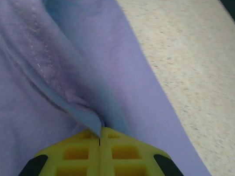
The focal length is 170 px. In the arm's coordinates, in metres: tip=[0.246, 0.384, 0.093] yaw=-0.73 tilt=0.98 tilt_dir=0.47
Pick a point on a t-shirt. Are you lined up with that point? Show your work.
T-shirt: at (9, 110)
Where the gripper would land if lowered straight down: (59, 142)
Gap right in the image ≈ -0.045 m
Gap up in the image ≈ 0.024 m
Image right, in the arm's axes = (cos(yaw), sin(yaw)) = (cos(-0.73), sin(-0.73)) = (0.745, -0.667)
Image up, in the arm's axes = (-sin(yaw), cos(yaw)) = (0.667, 0.745)
Move = gap right × image right + gap up × image up = -0.045 × (0.745, -0.667) + 0.024 × (0.667, 0.745) = (-0.018, 0.048) m
New position = tip + move = (0.246, 0.384) + (-0.018, 0.048) = (0.228, 0.432) m
Length of the move = √((-0.018)² + 0.048²) = 0.051 m
Lined up (within 0.02 m)? 0.051 ≥ 0.02, so no
